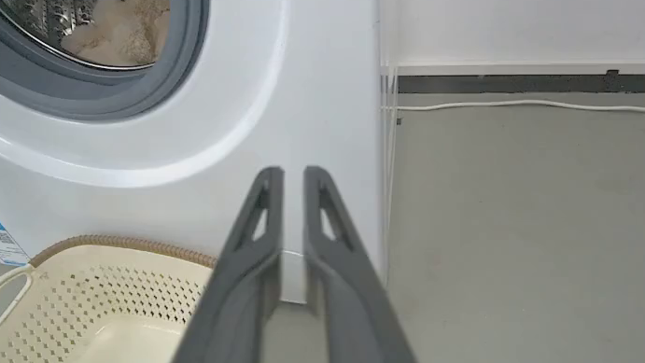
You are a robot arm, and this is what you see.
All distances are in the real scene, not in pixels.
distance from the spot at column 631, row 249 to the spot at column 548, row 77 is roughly 37.3 cm
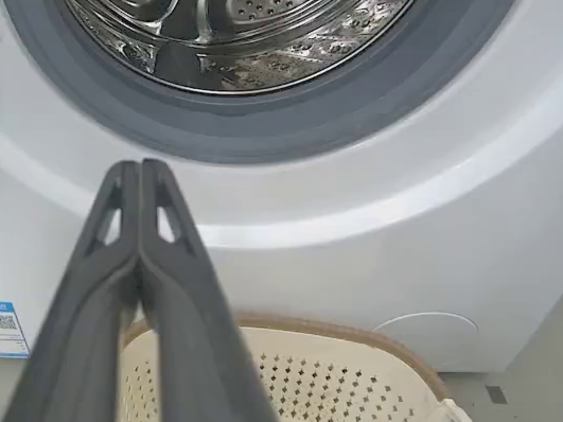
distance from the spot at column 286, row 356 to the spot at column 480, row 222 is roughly 21.8 cm
